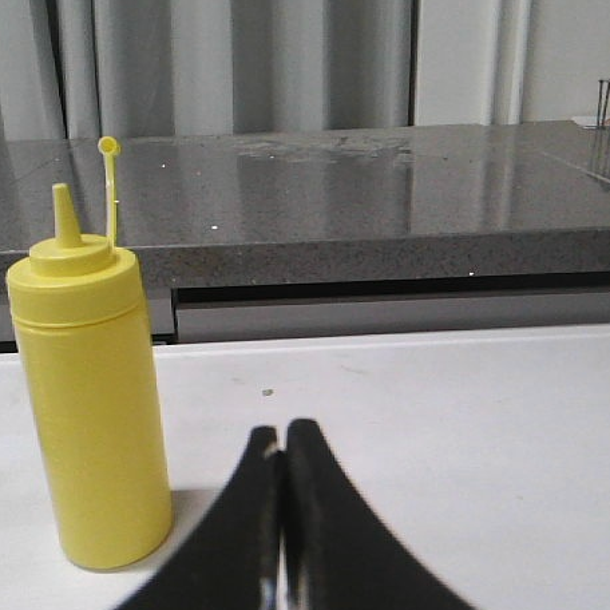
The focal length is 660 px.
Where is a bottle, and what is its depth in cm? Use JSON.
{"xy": [90, 395], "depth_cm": 31.2}
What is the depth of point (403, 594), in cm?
6.5
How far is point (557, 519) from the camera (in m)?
0.379
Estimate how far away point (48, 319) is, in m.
0.296
